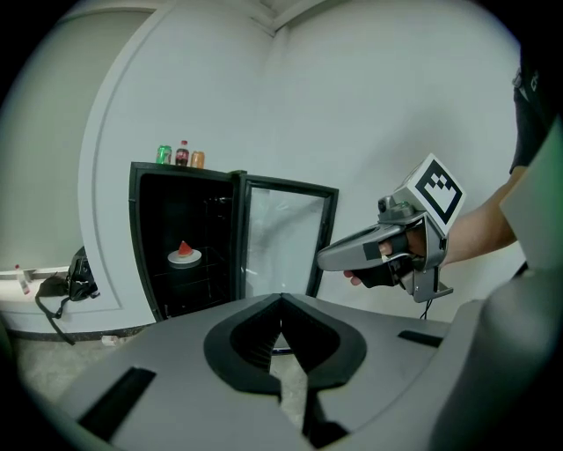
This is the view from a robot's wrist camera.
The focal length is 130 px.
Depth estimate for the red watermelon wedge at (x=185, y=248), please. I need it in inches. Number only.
22.3
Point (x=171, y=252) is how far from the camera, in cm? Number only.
60.0
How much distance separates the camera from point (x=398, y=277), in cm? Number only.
14.2
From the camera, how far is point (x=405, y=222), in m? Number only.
0.123
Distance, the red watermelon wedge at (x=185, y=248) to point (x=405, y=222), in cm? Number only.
76.8
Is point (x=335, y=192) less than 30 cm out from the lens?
No.
